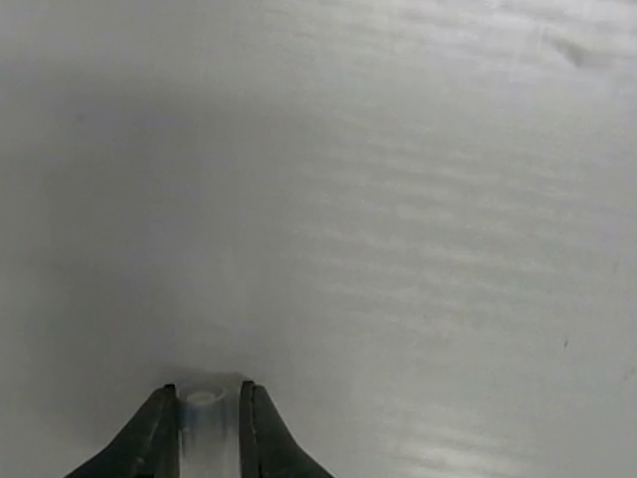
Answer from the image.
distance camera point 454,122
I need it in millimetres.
145 millimeters
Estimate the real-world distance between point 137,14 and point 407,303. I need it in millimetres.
81 millimeters
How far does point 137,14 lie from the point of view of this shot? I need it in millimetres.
134 millimeters
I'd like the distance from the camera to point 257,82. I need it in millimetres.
139 millimeters
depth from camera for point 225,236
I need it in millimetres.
145 millimeters
